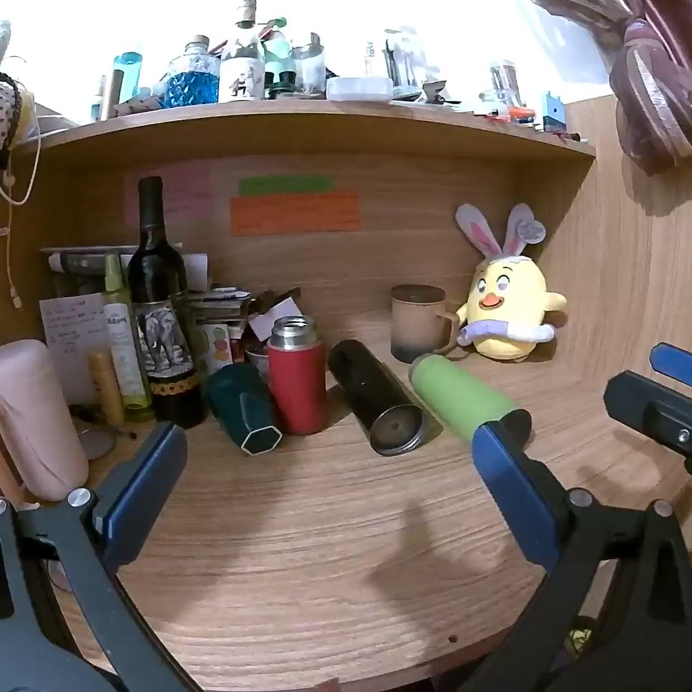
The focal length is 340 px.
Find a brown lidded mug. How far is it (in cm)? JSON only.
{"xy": [420, 323], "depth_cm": 52.1}
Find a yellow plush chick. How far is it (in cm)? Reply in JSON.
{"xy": [510, 307], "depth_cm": 48.5}
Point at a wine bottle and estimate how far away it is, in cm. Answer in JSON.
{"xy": [160, 307], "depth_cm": 33.2}
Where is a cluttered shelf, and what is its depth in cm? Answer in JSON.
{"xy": [308, 119], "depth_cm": 31.1}
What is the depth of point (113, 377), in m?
0.366
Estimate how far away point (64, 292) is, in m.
0.366
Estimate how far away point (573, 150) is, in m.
0.346
